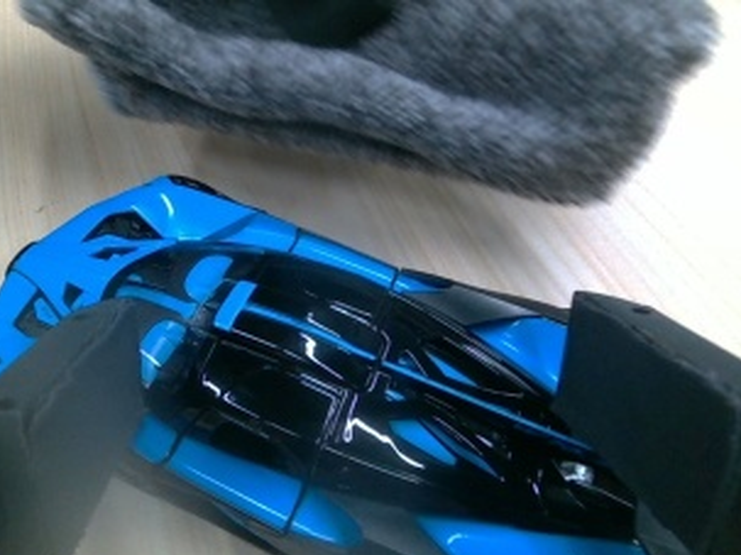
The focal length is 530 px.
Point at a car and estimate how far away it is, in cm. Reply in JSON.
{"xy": [350, 431], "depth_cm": 8.3}
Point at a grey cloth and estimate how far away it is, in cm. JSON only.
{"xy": [507, 91], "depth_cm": 11.3}
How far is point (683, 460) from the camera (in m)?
0.064
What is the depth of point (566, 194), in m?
0.118
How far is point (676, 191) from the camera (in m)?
0.171
